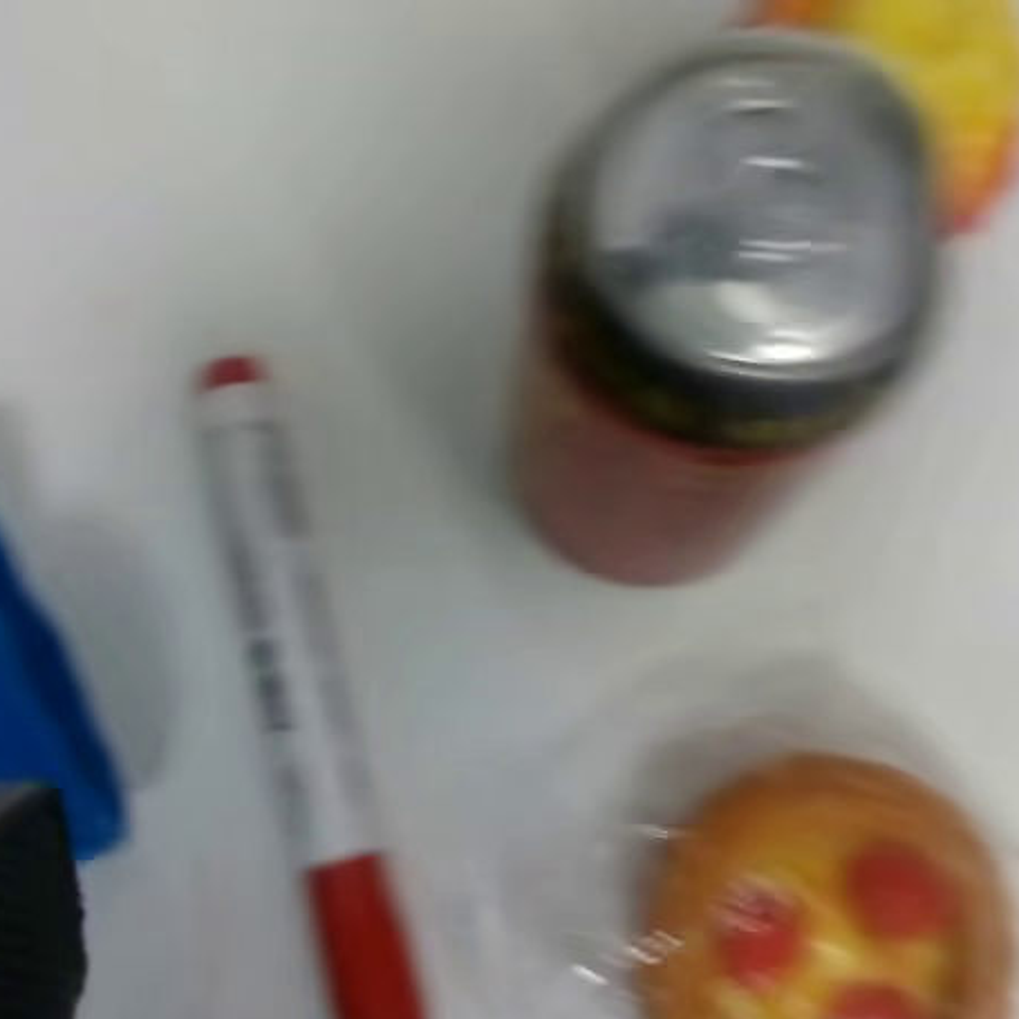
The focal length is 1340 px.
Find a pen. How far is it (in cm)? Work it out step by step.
Pixel: (294, 695)
Opposite edges: (259, 718), (350, 695)
Apparent size = sqrt((350 - 259)^2 + (718 - 695)^2) = 94 px
Physical size ≈ 1.8 cm
Distance = focal length * physical size / apparent size = 1340 * 1.8 / 94 = 25.7 cm
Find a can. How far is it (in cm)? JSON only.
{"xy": [720, 290], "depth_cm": 18.5}
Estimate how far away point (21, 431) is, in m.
0.28
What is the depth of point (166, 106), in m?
0.29
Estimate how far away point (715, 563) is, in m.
0.27
